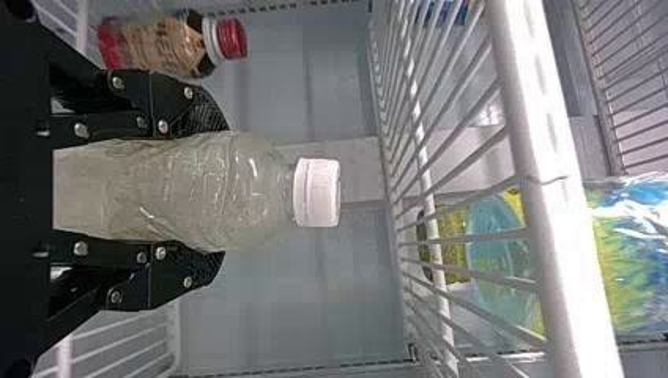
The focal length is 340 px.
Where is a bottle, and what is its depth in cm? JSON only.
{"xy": [205, 189], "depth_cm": 13.1}
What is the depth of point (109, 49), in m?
0.309
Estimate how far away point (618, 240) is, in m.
0.121
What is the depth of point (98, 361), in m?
0.399
